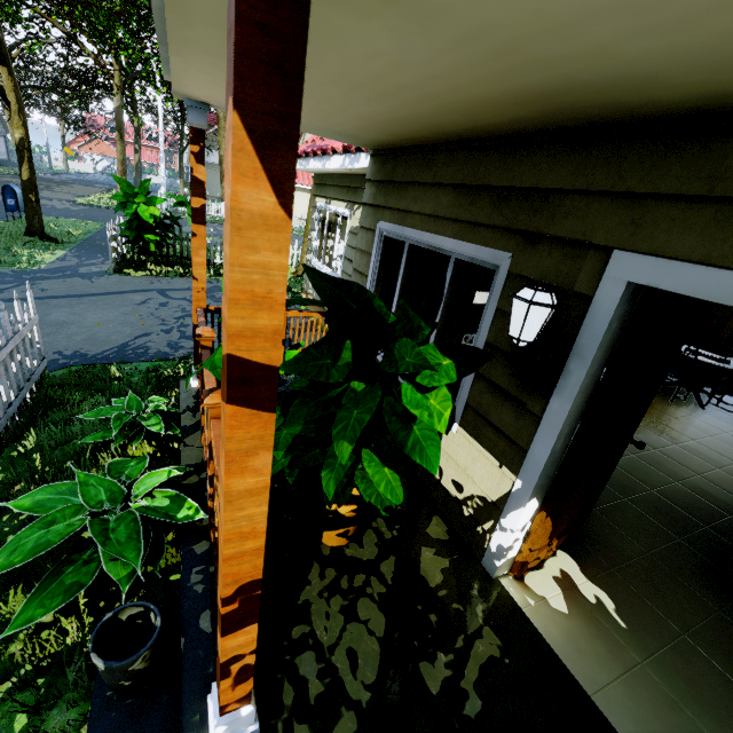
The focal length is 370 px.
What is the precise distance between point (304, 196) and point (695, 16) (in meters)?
37.2

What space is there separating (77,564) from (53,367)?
3875mm

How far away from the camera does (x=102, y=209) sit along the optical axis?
70.6 feet

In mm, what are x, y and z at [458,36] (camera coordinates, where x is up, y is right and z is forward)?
(1104, 308, 1225)

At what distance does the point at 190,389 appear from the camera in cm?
415

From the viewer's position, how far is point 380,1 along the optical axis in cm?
111

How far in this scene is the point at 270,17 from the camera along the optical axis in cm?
65

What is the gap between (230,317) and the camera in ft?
2.76

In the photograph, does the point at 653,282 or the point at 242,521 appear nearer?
the point at 242,521

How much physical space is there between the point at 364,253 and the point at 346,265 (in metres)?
2.81

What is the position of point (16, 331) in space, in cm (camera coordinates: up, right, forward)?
(37, -373, 391)

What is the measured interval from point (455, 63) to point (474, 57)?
0.35ft

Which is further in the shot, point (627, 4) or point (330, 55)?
point (330, 55)

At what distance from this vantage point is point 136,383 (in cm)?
482

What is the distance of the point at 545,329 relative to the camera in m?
2.19

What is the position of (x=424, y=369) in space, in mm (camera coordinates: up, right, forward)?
(-12, 238, 1509)

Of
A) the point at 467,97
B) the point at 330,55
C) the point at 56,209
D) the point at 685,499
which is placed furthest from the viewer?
the point at 56,209

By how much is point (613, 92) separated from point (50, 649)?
3.96 meters

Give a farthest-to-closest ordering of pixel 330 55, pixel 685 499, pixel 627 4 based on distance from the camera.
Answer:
pixel 685 499, pixel 330 55, pixel 627 4

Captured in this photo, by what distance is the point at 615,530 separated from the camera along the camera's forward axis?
3.25m

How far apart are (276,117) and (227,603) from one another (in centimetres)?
143

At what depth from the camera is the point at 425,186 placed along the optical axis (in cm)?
322

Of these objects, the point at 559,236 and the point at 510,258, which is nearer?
the point at 559,236
